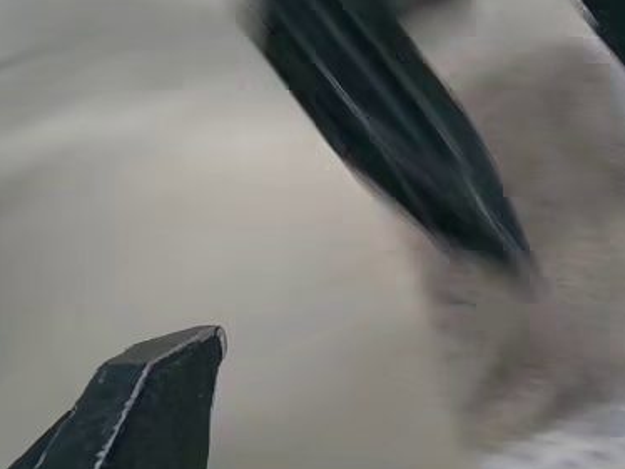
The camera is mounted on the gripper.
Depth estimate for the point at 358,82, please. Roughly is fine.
It's 13 cm away.
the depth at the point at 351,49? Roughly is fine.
Depth: 13 cm.
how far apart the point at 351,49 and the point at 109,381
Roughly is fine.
About 8 cm, straight-line.
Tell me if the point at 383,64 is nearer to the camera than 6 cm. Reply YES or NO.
NO
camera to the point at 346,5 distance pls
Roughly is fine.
The depth is 13 cm.
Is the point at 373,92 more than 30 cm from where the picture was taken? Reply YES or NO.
NO
